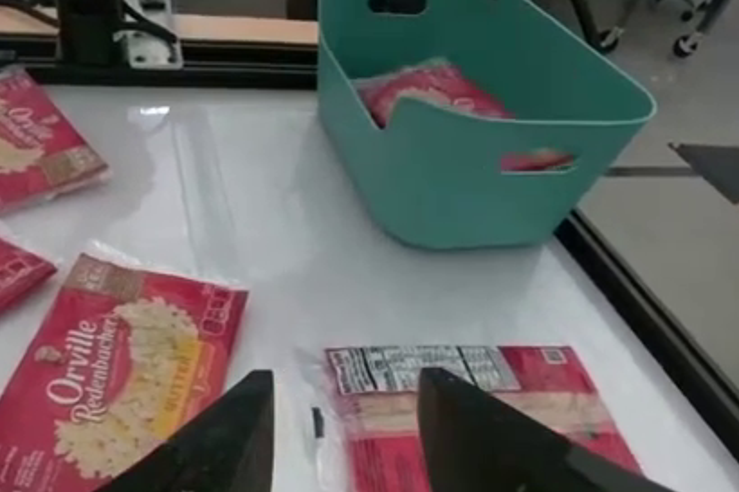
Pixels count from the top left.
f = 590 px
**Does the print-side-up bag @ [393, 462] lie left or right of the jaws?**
right

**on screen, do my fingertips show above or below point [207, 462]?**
above

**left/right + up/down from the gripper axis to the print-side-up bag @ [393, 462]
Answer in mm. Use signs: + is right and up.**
(42, -126)

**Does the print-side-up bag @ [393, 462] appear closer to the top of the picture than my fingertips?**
no

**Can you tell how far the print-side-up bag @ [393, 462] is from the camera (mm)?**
290

